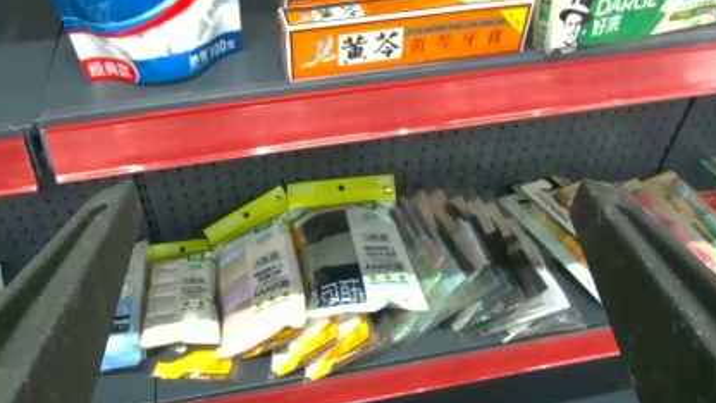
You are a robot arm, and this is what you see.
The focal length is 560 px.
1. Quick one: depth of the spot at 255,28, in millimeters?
Roughly 505mm
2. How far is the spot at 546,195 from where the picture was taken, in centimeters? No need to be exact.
Roughly 95cm
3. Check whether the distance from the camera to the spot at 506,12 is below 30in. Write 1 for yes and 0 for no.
1
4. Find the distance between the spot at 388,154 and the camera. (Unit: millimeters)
Roughly 883mm
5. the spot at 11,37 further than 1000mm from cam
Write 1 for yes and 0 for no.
0
